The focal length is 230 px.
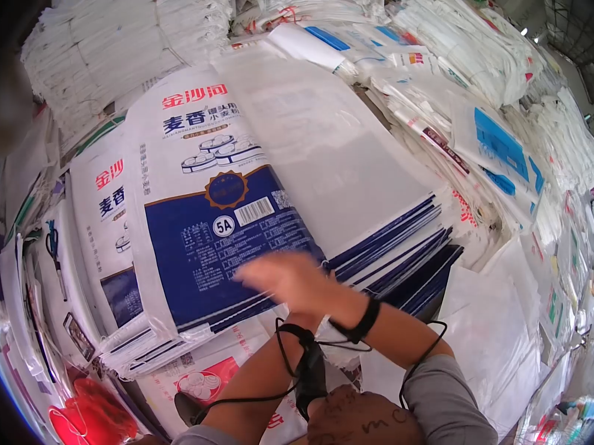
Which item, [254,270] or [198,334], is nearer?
[254,270]

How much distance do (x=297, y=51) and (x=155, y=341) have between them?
4.144ft

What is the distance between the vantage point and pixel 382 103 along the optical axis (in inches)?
34.33

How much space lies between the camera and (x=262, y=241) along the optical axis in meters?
0.450

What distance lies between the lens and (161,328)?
12.51 inches

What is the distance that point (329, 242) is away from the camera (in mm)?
513

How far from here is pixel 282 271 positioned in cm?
31.0

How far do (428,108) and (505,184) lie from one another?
0.457 meters

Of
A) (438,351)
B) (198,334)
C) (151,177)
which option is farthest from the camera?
(151,177)

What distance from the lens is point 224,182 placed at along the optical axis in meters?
0.496

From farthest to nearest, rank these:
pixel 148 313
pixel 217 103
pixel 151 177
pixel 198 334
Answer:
pixel 217 103 → pixel 151 177 → pixel 198 334 → pixel 148 313

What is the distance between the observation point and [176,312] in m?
0.345

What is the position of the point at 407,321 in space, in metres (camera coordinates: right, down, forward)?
(0.167, 0.152, 0.298)

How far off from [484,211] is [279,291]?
986 millimetres

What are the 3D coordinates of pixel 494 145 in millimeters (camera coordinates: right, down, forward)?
(867, -347, 690)

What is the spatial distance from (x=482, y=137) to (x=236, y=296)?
3.496ft

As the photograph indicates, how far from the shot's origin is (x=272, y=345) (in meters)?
0.340

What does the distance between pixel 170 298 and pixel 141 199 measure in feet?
0.776

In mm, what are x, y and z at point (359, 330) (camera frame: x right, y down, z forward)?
(102, 181, 342)

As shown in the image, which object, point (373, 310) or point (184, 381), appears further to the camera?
point (184, 381)

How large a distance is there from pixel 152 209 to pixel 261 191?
25.5 cm

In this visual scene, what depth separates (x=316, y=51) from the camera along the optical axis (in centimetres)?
86.4

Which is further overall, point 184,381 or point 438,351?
point 184,381
